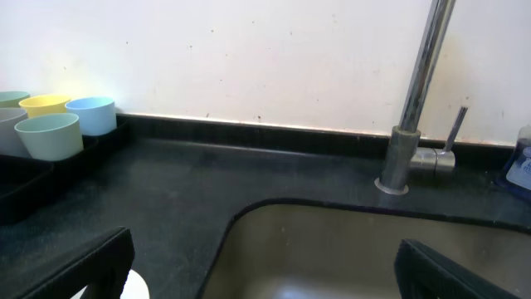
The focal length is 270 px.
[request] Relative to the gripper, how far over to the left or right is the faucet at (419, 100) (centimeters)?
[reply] I need to move sideways to line up with the faucet at (419, 100), and the move is 19.1 cm to the right.
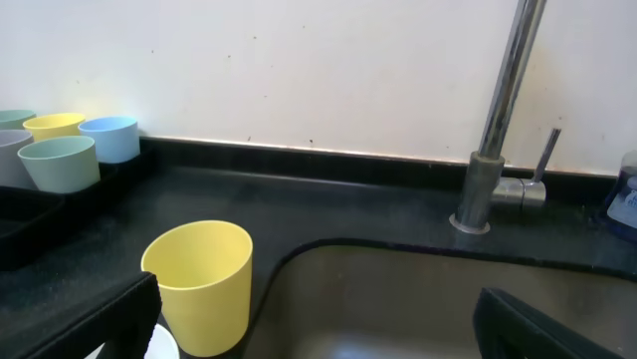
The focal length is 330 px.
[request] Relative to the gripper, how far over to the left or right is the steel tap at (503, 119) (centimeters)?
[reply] I need to move sideways to line up with the steel tap at (503, 119), and the move is 19.1 cm to the right.
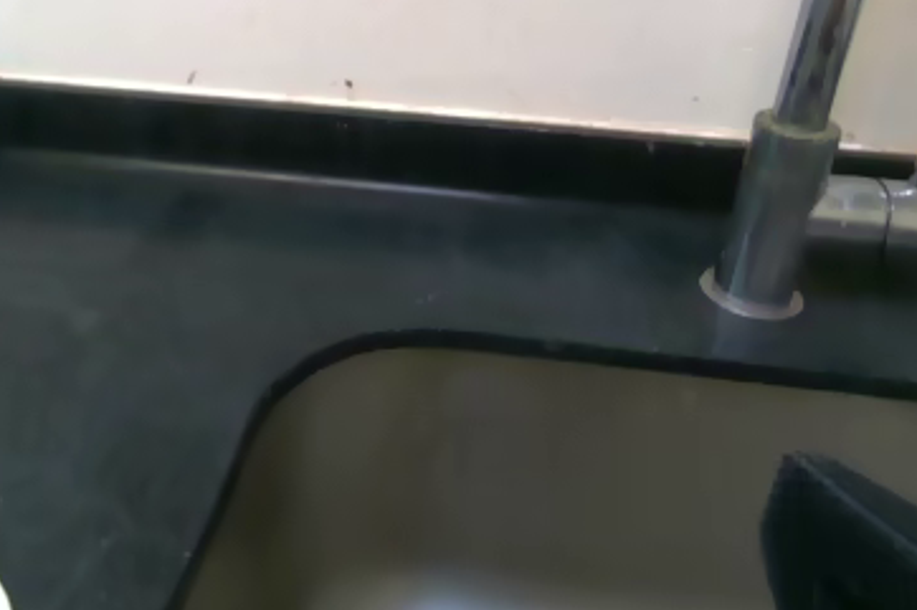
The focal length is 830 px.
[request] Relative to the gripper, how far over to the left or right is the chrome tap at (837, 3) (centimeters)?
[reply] I need to move sideways to line up with the chrome tap at (837, 3), and the move is 18.9 cm to the right.
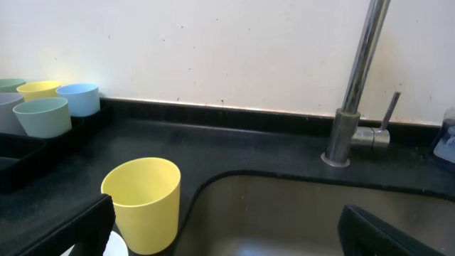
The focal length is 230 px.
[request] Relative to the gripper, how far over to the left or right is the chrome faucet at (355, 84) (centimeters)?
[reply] I need to move sideways to line up with the chrome faucet at (355, 84), and the move is 18.7 cm to the right.
